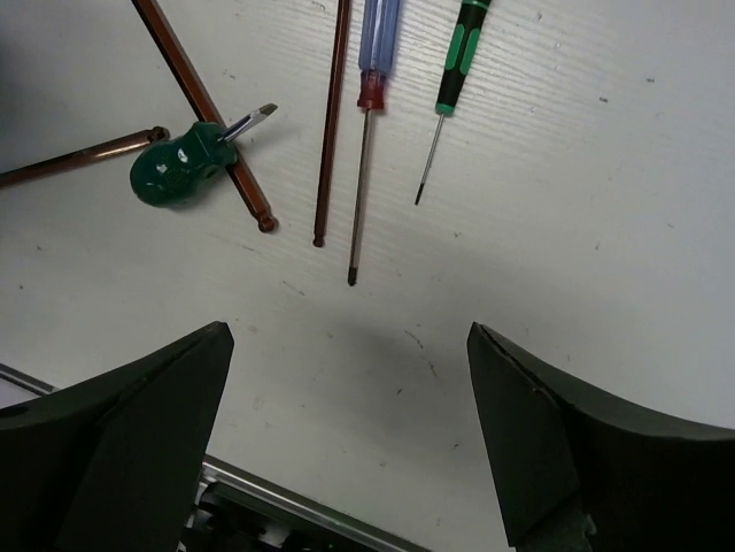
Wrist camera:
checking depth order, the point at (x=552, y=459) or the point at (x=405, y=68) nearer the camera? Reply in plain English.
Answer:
It looks like the point at (x=552, y=459) is nearer.
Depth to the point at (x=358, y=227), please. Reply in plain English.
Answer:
Maybe 25.9 cm.
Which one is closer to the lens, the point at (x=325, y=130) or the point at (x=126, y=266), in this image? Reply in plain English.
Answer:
Going with the point at (x=325, y=130).
